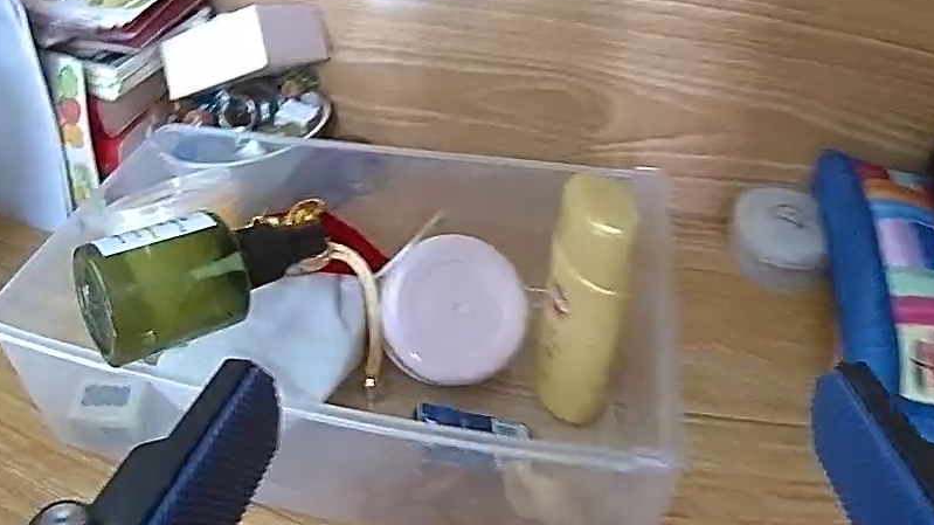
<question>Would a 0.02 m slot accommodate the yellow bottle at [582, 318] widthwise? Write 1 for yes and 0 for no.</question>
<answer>0</answer>
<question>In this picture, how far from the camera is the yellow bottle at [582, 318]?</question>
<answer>I'd estimate 255 mm.</answer>
